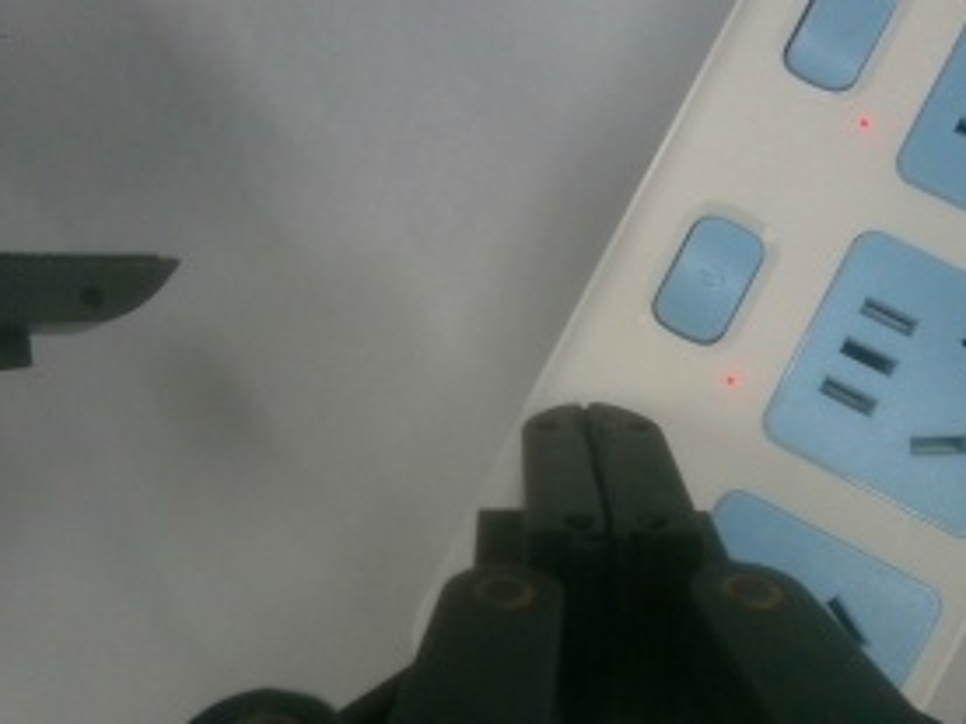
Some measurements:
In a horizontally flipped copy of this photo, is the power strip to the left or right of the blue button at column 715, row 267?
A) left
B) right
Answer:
A
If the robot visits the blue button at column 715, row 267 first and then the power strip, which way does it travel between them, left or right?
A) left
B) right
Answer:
B
